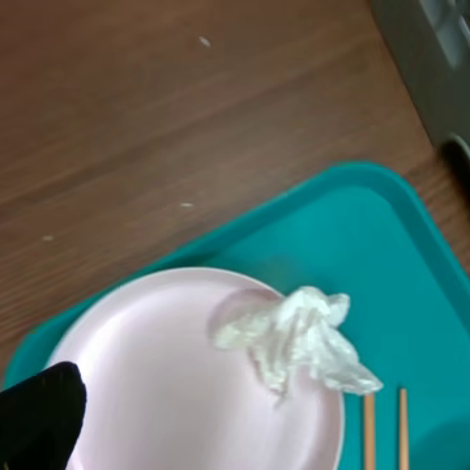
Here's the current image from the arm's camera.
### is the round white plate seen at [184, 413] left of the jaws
Yes.

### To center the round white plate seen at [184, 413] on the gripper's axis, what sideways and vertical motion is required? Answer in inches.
Left 2.6 inches and down 6.0 inches.

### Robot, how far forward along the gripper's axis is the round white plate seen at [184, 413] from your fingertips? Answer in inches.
4.9 inches.

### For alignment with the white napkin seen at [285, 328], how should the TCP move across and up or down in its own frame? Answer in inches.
Left 0.1 inches and down 3.5 inches.

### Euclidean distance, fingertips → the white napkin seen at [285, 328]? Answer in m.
0.161 metres.

